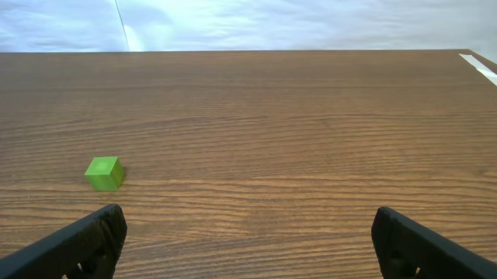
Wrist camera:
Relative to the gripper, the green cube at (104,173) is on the left.
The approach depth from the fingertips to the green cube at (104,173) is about 14.5 cm.
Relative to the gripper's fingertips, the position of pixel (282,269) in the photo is lower.
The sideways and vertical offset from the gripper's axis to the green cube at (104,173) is 15.5 cm to the left and 8.2 cm down.
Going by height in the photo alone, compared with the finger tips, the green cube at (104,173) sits higher.
